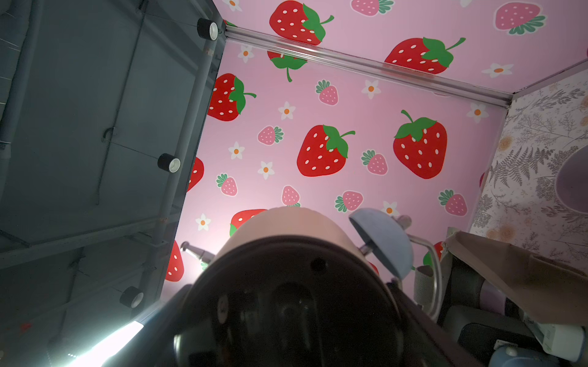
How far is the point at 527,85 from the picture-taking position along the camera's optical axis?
1.852 feet

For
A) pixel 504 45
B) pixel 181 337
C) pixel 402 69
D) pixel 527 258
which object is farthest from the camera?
pixel 402 69

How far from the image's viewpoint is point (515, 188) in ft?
1.629

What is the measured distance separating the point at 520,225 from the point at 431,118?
0.364m

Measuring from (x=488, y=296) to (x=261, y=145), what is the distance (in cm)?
69.3

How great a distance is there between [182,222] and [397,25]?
0.920 meters

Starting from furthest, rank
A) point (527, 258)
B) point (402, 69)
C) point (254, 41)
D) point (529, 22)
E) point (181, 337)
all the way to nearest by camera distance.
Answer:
point (254, 41) → point (402, 69) → point (529, 22) → point (527, 258) → point (181, 337)

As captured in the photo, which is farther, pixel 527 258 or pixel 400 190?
pixel 400 190

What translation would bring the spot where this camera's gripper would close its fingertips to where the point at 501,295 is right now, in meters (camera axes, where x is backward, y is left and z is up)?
(-0.282, -0.386, -0.147)

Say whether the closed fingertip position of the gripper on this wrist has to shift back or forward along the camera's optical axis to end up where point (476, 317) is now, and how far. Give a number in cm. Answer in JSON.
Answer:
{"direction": "forward", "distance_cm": 25.5}

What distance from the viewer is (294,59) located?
745 millimetres

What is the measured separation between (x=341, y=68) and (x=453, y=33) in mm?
313

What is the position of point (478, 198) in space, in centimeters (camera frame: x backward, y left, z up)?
(-62.7, -57.4, -5.2)

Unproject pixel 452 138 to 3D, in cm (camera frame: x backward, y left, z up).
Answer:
(-67.0, -52.7, 12.6)

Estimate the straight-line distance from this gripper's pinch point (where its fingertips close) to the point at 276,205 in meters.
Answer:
0.662

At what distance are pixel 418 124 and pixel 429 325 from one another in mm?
758

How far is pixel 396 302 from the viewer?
3.17 inches

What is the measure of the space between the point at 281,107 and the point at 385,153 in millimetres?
393

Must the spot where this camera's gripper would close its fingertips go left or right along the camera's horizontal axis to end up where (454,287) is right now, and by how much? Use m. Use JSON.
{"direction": "right", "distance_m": 0.335}

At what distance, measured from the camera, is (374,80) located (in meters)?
0.706

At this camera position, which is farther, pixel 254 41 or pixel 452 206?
pixel 254 41

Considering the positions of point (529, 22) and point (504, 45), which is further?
point (504, 45)

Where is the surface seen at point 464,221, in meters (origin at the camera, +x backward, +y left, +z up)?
(-0.663, -0.560, -0.126)

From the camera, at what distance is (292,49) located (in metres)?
0.730

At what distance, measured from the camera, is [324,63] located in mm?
726

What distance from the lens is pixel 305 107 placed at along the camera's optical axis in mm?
739

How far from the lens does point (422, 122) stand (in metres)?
0.684
